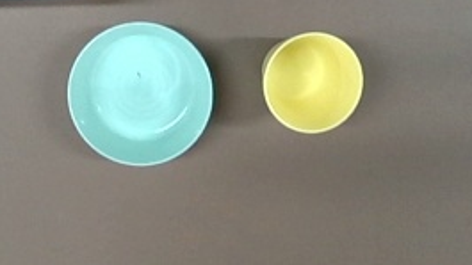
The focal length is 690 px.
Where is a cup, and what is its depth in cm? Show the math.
Location: (314, 72)
Edges: (312, 32), (312, 132)
Size in pixels = 132 − 32 = 100 px
Real size ≈ 8.6 cm
Depth = focal length × real size / size in pixels = 690 × 8.6 / 100 = 59.3 cm
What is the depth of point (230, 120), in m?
0.614
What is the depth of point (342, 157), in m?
0.619
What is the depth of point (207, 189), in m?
0.622
